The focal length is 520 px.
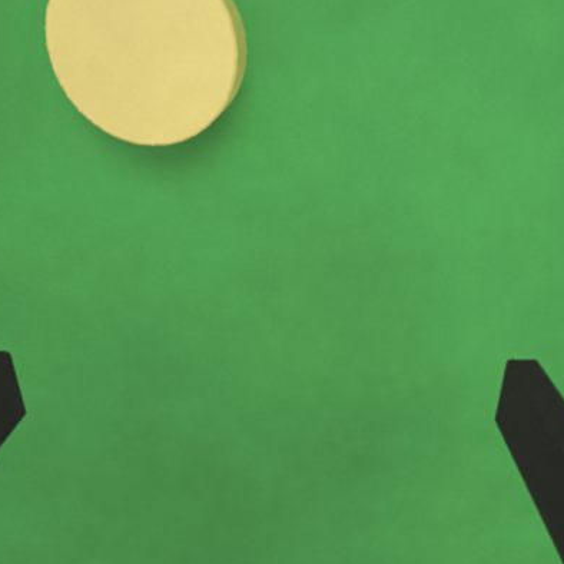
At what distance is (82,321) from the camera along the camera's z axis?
0.200 metres

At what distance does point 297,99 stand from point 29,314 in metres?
0.126

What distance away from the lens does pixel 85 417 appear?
0.723 ft

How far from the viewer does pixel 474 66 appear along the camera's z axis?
0.509 feet

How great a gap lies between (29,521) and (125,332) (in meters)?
0.118

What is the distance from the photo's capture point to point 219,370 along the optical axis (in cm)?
20.8

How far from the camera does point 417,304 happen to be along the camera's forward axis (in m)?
0.191

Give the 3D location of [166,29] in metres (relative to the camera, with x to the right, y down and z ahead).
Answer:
(-0.029, -0.063, 0.132)

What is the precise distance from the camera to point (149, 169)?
0.569ft

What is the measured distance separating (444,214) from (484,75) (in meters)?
0.045

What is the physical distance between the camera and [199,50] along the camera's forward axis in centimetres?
13.4

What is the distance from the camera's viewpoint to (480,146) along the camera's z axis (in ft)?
0.543

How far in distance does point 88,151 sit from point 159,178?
0.024 m

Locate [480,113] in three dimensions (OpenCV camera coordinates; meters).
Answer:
(0.063, -0.053, 0.161)

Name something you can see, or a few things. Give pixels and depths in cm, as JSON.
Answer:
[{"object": "cylinder", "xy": [145, 40], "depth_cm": 13.3}]
